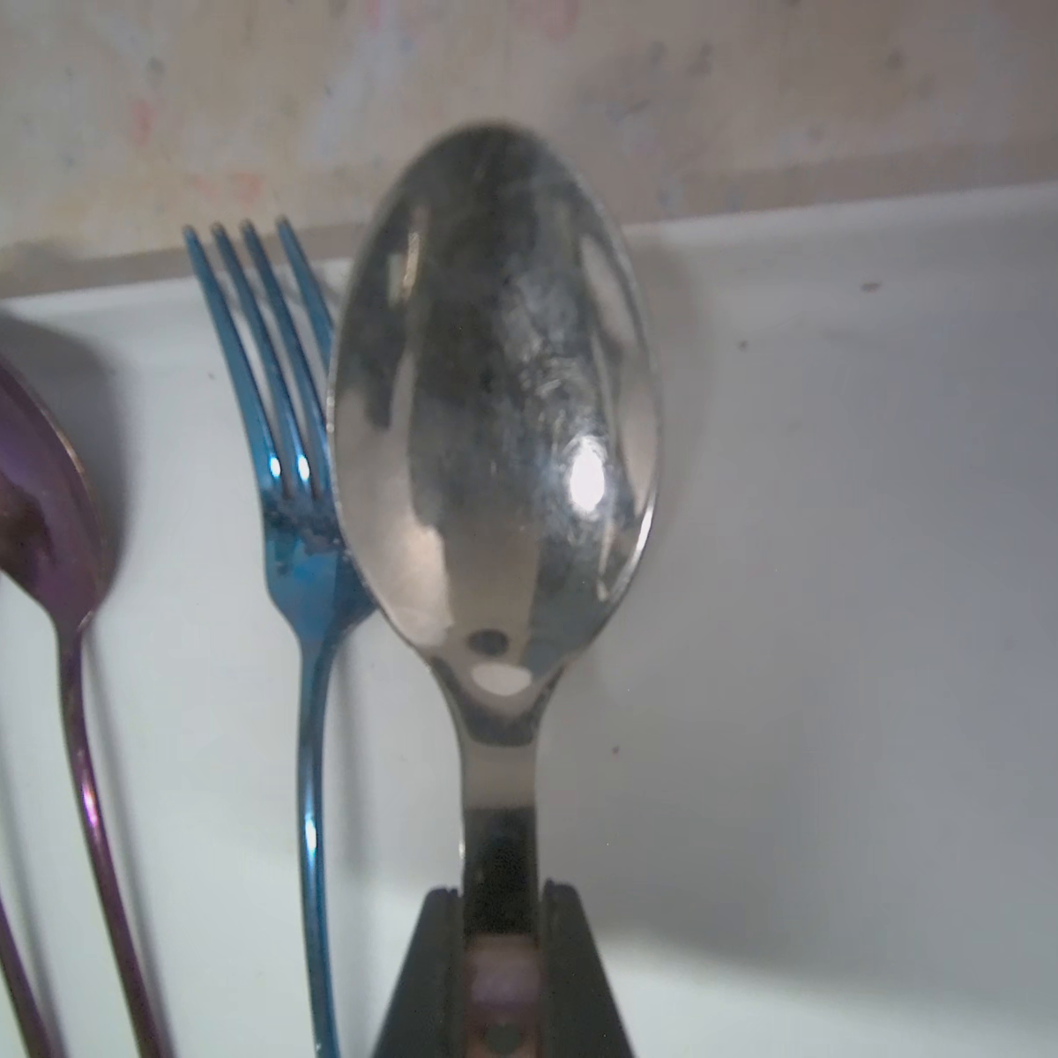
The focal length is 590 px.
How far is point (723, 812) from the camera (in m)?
0.09
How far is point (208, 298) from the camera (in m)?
0.09
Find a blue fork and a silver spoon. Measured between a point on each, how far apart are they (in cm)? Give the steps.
Blue fork: at (317, 589), depth ≈ 9.2 cm
Silver spoon: at (494, 376), depth ≈ 7.1 cm
Offset across the image ≈ 3.8 cm
Depth offset = 9.2 - 7.1 = 2.1 cm
Distance = √(offset across the image² + depth offset²) = √(3.8² + 2.1²) = 4.3 cm
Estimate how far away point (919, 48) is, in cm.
7.0
